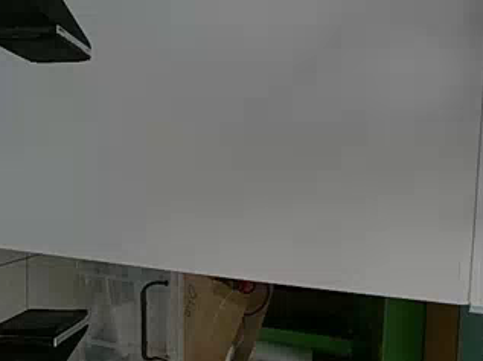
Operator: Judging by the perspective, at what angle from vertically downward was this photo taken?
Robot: 16°
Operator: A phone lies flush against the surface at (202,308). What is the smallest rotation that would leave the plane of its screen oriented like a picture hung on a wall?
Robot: 87°
